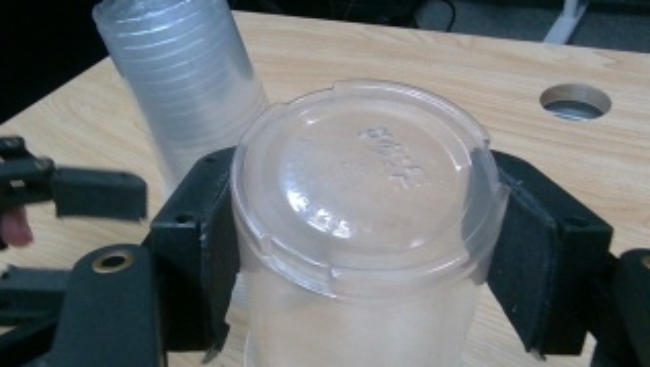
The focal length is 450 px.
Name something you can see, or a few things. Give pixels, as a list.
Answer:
- single clear plastic cup (361, 255)

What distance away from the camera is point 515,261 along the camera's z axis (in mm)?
82

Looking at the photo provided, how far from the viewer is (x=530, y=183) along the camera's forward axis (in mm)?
82

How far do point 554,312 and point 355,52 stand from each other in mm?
430

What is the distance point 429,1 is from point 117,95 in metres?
1.659

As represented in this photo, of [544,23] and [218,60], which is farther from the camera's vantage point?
[544,23]

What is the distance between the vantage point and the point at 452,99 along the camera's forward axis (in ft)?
1.261

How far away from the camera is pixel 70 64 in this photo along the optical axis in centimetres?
104.0

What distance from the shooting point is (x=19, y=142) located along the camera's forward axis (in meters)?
0.199

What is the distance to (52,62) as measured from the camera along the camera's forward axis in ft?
3.283

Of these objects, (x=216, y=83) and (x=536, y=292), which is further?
(x=216, y=83)

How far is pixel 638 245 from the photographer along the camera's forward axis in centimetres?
25.9

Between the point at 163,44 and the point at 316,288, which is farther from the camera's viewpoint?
the point at 163,44

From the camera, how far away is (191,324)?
7.4cm

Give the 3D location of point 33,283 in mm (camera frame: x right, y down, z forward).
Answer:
(-98, 34, 148)

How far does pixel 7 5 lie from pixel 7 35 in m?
0.063

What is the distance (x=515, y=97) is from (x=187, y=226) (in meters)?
0.362

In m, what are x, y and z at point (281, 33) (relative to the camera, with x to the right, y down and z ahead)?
(-0.053, -0.184, 0.538)
